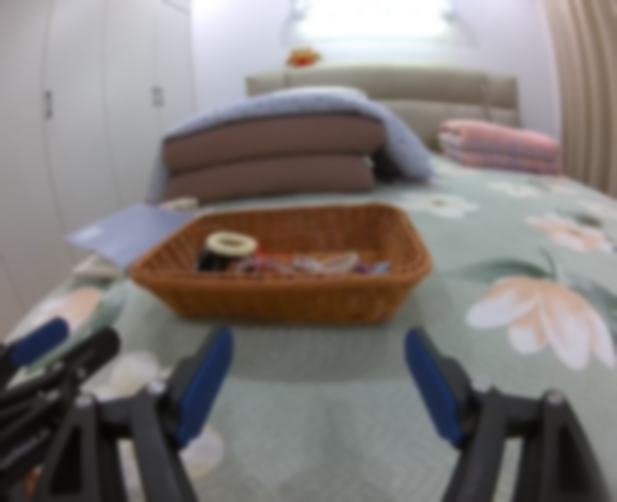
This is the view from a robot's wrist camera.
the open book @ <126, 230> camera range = 461 millimeters
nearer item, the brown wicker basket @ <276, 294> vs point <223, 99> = the brown wicker basket @ <276, 294>
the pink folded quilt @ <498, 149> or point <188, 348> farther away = the pink folded quilt @ <498, 149>
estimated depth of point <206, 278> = 218 millimeters
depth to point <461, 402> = 61 millimeters
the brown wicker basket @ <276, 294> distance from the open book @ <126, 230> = 417 millimeters
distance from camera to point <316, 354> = 213 millimeters
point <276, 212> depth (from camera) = 371 millimeters
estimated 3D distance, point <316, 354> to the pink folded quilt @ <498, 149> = 1289 millimeters
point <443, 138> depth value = 1332 millimeters
